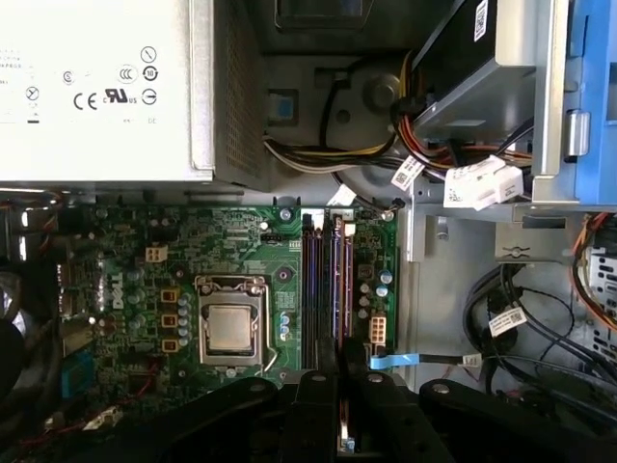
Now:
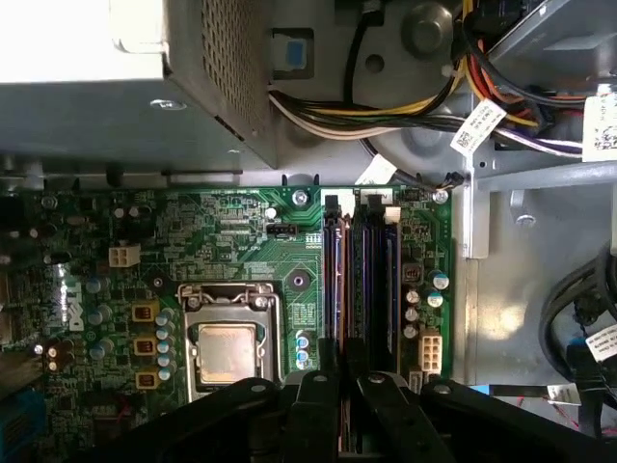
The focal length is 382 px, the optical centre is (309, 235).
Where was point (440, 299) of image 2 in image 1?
[385, 290]
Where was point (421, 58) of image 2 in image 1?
[377, 113]
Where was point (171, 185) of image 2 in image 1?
[190, 202]
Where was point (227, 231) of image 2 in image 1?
[231, 237]
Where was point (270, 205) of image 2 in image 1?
[263, 220]
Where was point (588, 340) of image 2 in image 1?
[490, 322]
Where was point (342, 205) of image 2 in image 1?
[315, 222]
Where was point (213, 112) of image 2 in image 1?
[230, 181]
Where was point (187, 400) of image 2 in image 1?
[199, 363]
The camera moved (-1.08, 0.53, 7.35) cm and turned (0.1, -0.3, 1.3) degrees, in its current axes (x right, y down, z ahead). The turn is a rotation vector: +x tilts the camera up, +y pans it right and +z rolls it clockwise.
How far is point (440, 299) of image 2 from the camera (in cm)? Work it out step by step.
Same point in image 1: (385, 290)
Lens distortion: small
With the camera's turn undone = (385, 290) rotated by (-0.1, 0.3, -1.3) degrees = (388, 289)
Shift in x = 388 - 440 = -52 px
Pixels from centre = 388 - 309 = 79 px
Depth = (focal length * move right - pixels from centre * move ahead) / shift = (382 * (-1.08) - 79 * 7.35) / (-52) = (-412.56 - 580.65) / (-52) = -993.21 / (-52) = 19.1 cm
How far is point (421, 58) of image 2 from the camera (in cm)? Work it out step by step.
Same point in image 1: (377, 113)
Lens distortion: small
With the camera's turn undone = (377, 113) rotated by (-0.1, 0.3, -1.3) degrees = (376, 112)
Shift in y = 112 - 58 = 54 px
Pixels from centre = 112 - 235 = -123 px
Depth = (focal length * move down - pixels from centre * move ahead) / shift = (382 * 0.53 - (-123) * 7.35) / 54 = (202.46 - (-904.05)) / 54 = 1106.51 / 54 = 20.5 cm
